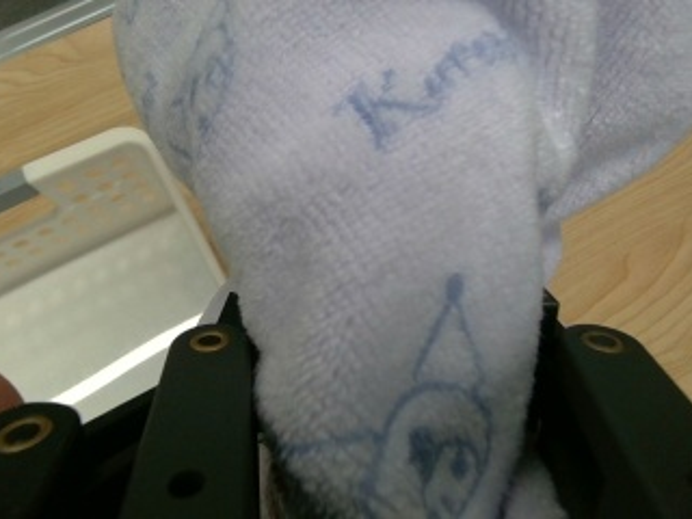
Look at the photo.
i need the depth for the towel seen at (390, 249)
Answer: 6.4 centimeters
How far is the basket seen at (33, 293) from me, looking through this camera?
Answer: 29.3 centimeters
Guess how far the spot at pixel (148, 141) is from the lens.
Answer: 23.9 centimeters
The towel seen at (390, 249) is how far from the basket seen at (33, 293)?
Answer: 31.0 centimeters
Of the two, the spot at pixel (50, 102) and the spot at pixel (329, 494), which one is farther back?
Answer: The spot at pixel (50, 102)
